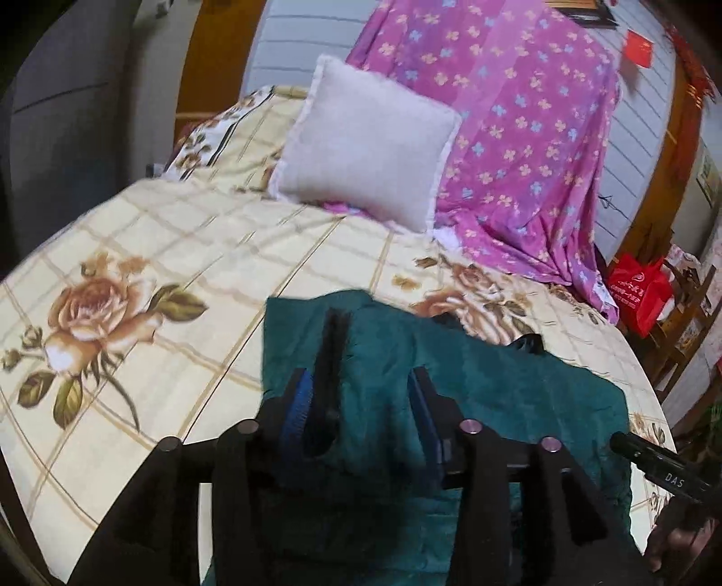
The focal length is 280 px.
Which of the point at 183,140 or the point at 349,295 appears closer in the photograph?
the point at 349,295

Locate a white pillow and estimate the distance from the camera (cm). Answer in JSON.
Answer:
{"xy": [366, 144], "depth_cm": 55.2}

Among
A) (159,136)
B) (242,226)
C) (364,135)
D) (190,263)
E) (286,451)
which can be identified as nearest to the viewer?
(286,451)

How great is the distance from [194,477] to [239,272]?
12.30 inches

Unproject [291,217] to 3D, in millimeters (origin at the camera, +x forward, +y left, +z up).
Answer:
(487, 127, 156)

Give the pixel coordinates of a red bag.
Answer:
(639, 293)

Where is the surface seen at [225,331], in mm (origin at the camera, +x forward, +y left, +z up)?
(263, 139, -30)

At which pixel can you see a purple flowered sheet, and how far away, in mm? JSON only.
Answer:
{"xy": [519, 135], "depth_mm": 637}

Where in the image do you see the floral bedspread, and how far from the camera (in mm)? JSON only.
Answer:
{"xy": [190, 253], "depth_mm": 339}

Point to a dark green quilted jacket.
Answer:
(497, 397)

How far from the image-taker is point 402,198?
618mm

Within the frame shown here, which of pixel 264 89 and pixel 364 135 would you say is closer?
pixel 364 135

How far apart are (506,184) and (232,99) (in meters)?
1.04

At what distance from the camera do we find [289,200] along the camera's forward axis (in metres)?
0.59

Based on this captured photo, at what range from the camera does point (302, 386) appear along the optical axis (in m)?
0.10

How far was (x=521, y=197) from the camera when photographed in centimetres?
74.0

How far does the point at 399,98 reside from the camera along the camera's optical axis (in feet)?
1.76

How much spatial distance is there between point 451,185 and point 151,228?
77.6cm

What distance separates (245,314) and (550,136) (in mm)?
959

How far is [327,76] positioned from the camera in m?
0.49

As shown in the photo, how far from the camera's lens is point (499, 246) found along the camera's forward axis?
77.9 cm

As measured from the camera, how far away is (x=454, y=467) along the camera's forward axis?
6.2cm
